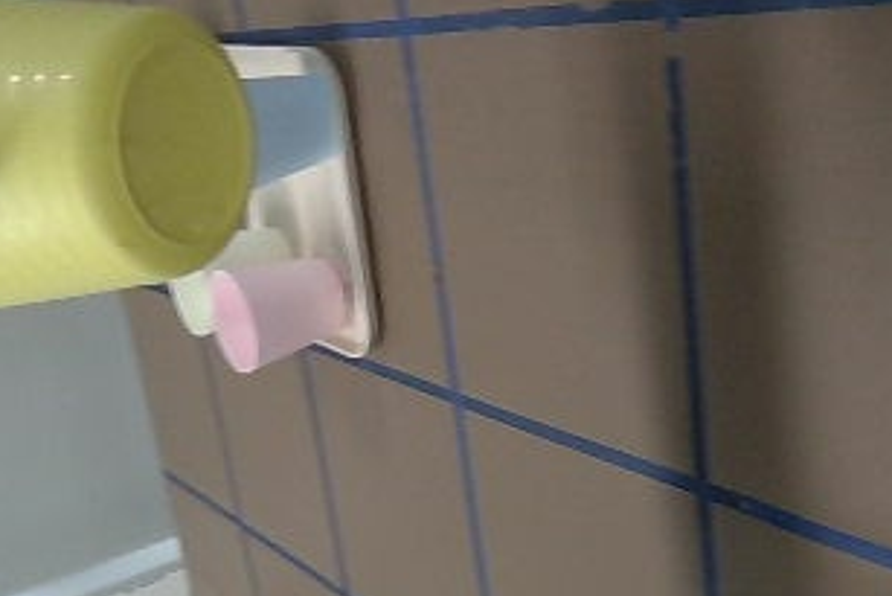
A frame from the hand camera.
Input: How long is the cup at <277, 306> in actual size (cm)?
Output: It measures roughly 9.5 cm.
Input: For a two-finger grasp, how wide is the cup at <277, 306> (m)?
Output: Best guess: 0.065 m.
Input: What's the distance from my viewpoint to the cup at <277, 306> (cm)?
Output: About 96.5 cm from the camera.
